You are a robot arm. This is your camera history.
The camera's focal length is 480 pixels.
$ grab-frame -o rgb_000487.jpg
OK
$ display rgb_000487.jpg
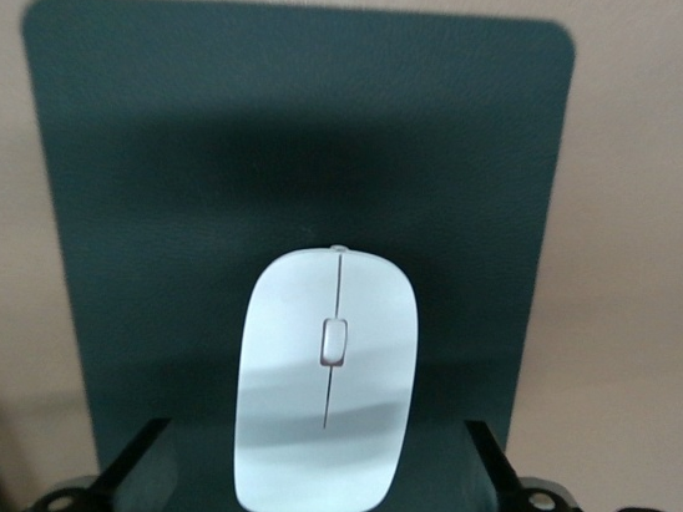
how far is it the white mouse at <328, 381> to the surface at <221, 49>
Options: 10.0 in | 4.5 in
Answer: 4.5 in
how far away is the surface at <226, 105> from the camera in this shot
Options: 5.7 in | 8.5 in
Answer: 5.7 in
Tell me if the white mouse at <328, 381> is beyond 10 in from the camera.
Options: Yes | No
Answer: No
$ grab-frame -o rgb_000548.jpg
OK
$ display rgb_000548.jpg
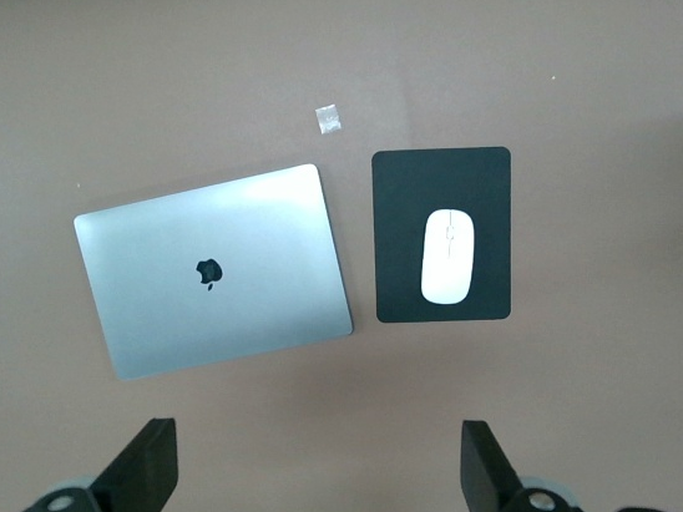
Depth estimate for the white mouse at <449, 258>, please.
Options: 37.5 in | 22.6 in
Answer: 22.6 in
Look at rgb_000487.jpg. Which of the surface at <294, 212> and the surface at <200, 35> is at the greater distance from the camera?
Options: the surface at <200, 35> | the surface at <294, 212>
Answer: the surface at <294, 212>
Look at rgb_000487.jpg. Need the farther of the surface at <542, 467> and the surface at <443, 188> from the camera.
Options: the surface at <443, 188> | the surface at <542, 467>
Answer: the surface at <542, 467>
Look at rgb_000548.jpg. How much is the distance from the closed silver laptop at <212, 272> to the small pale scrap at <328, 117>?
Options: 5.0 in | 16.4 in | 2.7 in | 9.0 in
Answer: 9.0 in
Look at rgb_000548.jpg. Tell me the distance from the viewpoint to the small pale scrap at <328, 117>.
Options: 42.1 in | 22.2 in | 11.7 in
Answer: 22.2 in
